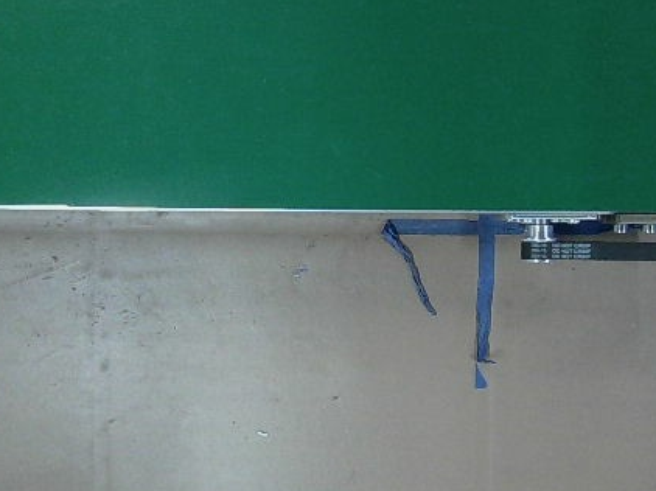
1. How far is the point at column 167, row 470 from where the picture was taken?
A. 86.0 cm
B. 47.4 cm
B.
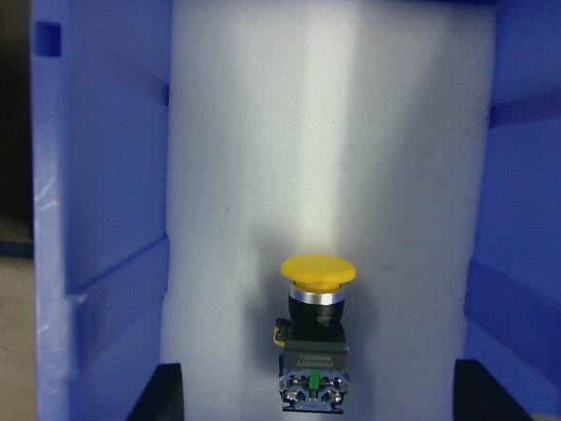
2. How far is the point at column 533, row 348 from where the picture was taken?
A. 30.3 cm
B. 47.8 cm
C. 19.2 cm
C.
